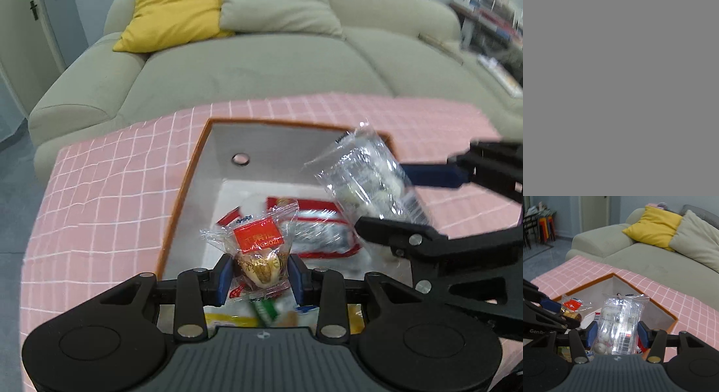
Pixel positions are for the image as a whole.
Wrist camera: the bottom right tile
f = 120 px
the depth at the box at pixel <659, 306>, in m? About 0.258 m from the camera.
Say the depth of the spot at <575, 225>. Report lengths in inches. Around 76.7 in.
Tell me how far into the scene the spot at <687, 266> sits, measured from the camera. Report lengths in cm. Roughly 63.6 cm from the viewpoint.
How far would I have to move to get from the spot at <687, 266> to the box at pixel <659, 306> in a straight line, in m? Best guess: 0.518 m.
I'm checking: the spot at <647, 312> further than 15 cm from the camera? Yes.
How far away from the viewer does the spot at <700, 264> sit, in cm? It's about 67.9 cm away.
